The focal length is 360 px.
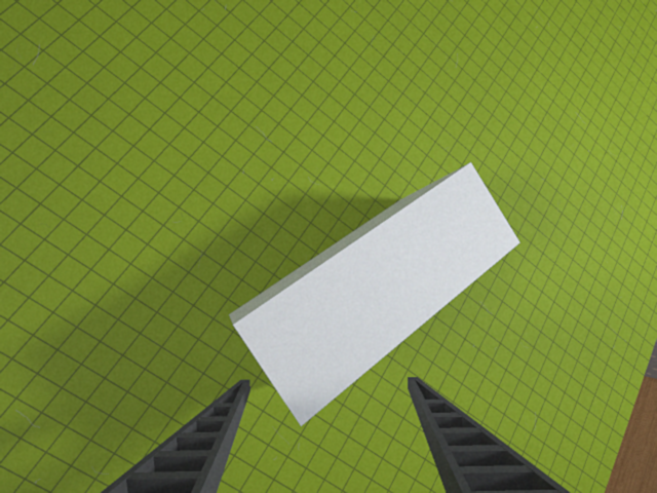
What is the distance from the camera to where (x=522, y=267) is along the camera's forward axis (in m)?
0.274

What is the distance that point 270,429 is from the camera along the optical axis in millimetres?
207

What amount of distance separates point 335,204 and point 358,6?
15.1 cm

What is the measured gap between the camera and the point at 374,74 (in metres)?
0.258

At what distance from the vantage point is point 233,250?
0.214 meters

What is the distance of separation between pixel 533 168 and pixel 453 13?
14.0 cm

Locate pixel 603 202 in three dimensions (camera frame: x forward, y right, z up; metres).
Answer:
(0.308, 0.235, 0.037)

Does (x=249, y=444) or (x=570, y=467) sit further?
(x=570, y=467)

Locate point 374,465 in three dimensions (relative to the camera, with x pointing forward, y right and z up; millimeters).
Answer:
(222, 28, -135)

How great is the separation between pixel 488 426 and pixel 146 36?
1.099ft

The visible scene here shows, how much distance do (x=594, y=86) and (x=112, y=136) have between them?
39.0 cm

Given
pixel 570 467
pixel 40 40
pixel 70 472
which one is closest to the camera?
pixel 70 472

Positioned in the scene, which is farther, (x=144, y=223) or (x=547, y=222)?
(x=547, y=222)

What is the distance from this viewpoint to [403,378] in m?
0.235

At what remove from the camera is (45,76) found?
197mm

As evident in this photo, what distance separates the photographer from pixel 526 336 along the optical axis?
267 millimetres

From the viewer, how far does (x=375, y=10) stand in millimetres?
266
